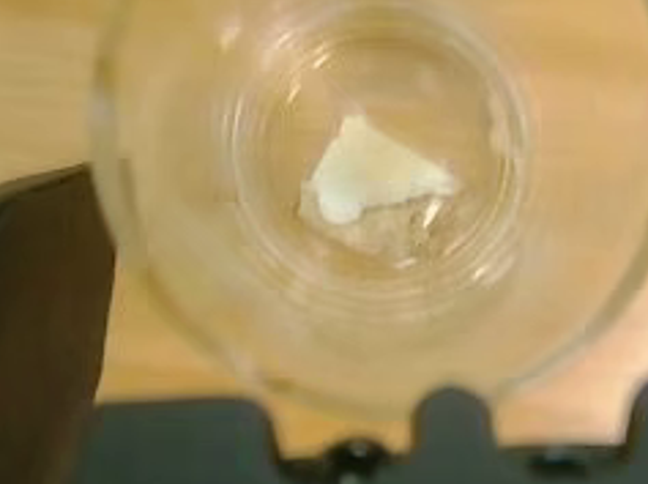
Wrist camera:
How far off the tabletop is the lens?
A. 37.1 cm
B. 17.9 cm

B

